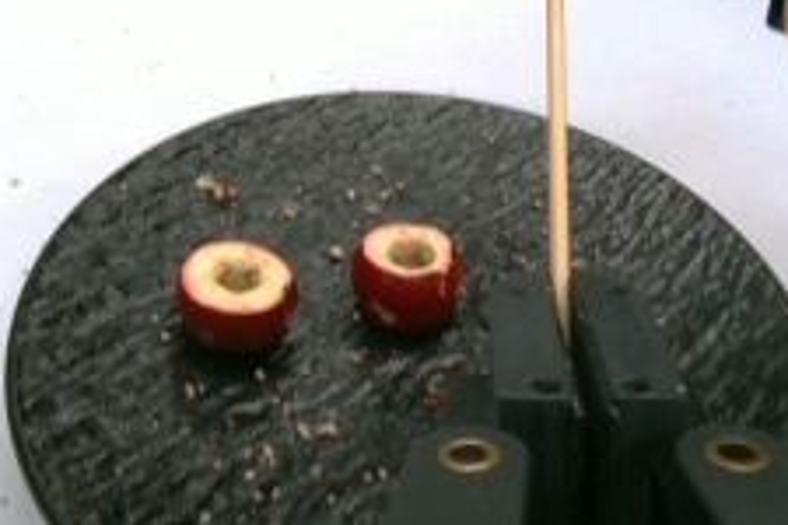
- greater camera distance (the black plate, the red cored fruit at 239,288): The red cored fruit.
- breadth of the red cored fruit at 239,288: 2.7 centimeters.
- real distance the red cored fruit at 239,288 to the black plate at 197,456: 4.7 centimeters.
